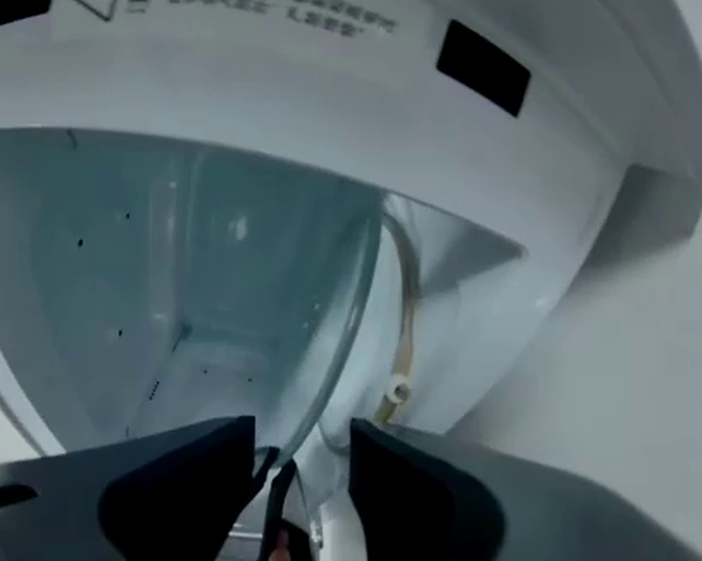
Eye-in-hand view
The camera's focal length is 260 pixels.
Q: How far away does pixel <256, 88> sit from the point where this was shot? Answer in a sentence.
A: Looking through the camera, pixel <256, 88> is about 0.04 m away.
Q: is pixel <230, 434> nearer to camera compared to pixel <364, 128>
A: no
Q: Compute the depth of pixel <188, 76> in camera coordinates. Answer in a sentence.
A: Pixel <188, 76> is at a depth of 0.03 m.
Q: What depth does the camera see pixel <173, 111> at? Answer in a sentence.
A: The distance from the camera to pixel <173, 111> comes out to 0.04 m.
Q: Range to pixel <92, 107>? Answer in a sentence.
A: Pixel <92, 107> is at a depth of 0.03 m.
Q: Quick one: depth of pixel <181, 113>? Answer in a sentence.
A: In camera coordinates, pixel <181, 113> has a depth of 0.04 m.
